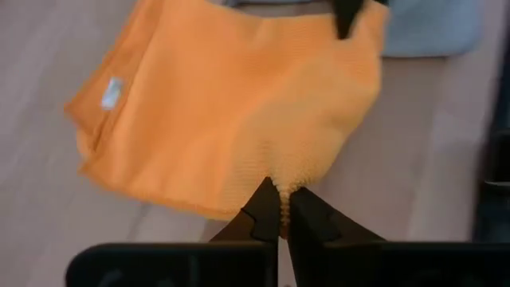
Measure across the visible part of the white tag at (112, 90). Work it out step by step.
Physical span ≈ 2.3 cm
Edges: (105, 108), (119, 78)
Apparent span = √((119 − 105)² + (108 − 78)²) = 33 px
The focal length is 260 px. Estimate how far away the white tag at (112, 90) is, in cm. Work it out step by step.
Distance = focal length × physical span ÷ apparent span = 260 × 2.3 ÷ 33 = 18.1 cm
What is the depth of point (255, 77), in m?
0.178
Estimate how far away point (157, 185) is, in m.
0.162
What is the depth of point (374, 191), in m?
0.193
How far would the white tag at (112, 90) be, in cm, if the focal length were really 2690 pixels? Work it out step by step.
Distance = focal length × physical span ÷ apparent span = 2690 × 2.3 ÷ 33 = 187.5 cm
